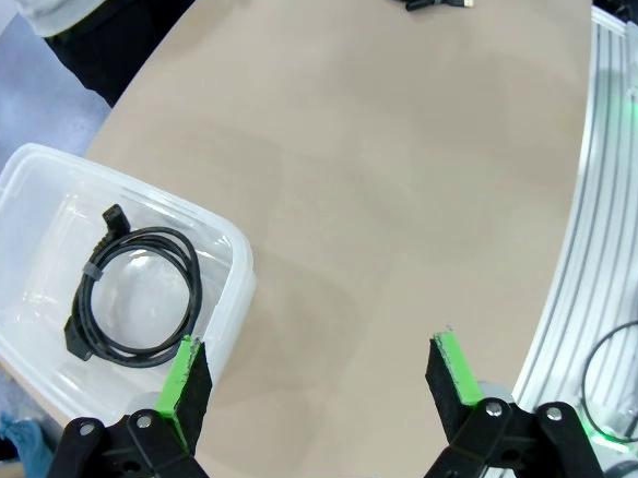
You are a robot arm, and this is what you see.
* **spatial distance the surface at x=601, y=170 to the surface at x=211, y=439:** 69.3 centimetres
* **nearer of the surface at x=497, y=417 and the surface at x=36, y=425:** The surface at x=497, y=417
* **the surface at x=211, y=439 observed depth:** 36.4 centimetres
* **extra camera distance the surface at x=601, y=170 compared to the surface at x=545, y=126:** 12.6 centimetres
